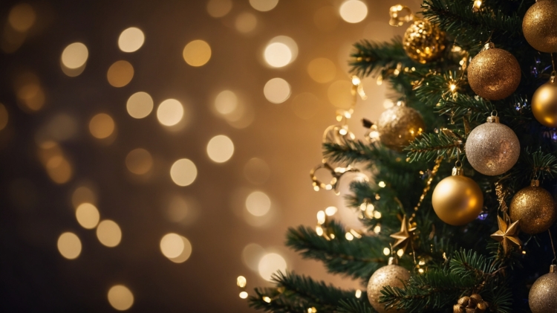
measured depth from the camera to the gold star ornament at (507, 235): 24.4 inches
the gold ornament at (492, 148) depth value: 23.6 inches
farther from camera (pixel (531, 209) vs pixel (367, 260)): Pixel (367, 260)
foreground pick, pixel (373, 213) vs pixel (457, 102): Pixel (457, 102)
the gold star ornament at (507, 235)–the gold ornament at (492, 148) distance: 3.8 inches
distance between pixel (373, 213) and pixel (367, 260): 2.6 inches
